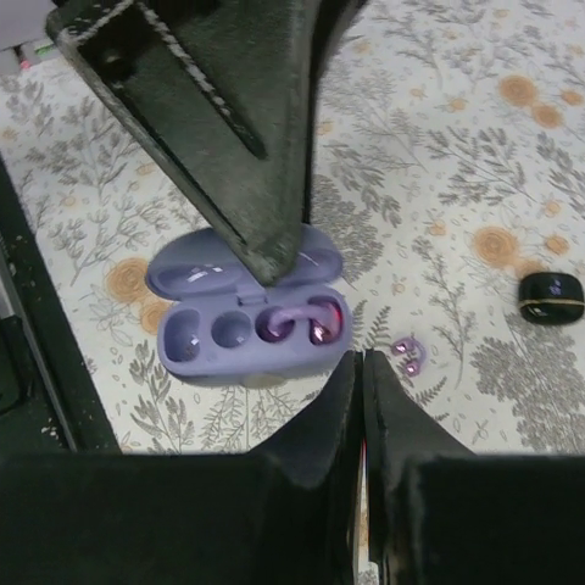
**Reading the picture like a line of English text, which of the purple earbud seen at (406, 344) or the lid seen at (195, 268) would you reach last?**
the purple earbud

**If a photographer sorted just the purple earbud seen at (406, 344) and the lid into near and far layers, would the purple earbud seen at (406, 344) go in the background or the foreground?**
the background

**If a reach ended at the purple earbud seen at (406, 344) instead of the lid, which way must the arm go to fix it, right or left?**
left

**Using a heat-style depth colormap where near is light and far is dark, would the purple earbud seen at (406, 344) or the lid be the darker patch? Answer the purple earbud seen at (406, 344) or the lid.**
the purple earbud

